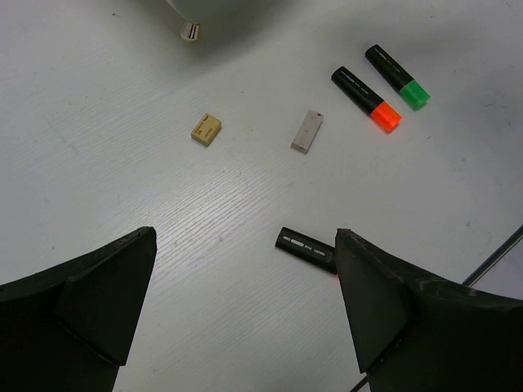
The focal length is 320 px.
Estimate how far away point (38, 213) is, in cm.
33.6
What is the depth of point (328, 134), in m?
0.40
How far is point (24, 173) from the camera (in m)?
0.35
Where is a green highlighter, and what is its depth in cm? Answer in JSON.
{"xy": [393, 73], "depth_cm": 42.8}
